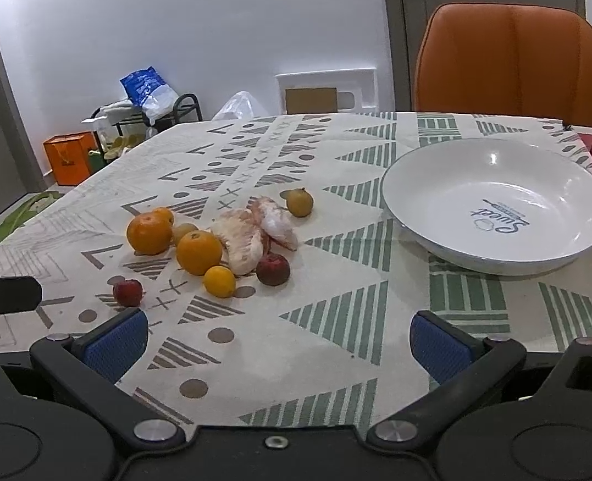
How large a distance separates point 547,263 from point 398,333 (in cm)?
10.7

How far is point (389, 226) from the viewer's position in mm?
344

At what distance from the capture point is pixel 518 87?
2.306ft

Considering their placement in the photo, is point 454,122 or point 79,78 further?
point 79,78

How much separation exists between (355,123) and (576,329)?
416mm

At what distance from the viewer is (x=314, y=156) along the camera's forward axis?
1.576 feet

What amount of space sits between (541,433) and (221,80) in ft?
6.57

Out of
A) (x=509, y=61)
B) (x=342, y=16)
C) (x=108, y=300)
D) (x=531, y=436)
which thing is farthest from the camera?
(x=342, y=16)

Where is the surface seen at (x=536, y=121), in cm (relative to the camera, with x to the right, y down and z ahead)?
(34.3, -16.2, 49.1)

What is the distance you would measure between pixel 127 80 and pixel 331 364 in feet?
6.32

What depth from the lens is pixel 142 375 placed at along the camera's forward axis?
24.4 centimetres

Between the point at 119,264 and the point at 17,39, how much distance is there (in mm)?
2689

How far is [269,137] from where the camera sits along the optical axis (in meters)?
0.56

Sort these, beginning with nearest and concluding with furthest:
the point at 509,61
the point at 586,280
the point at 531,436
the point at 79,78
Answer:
the point at 531,436 < the point at 586,280 < the point at 509,61 < the point at 79,78

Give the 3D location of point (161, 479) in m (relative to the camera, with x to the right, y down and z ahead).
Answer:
(-0.018, 0.033, 0.047)

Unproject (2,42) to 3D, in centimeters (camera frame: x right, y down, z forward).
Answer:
(-189.4, -125.9, 191.9)

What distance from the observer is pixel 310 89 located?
1.71 metres

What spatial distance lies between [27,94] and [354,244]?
9.159 feet

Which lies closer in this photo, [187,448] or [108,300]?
[187,448]

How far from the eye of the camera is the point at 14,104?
213.3 centimetres

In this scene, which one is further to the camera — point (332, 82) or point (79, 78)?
point (79, 78)

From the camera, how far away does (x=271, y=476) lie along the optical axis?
0.05 meters

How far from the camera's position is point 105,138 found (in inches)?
79.70
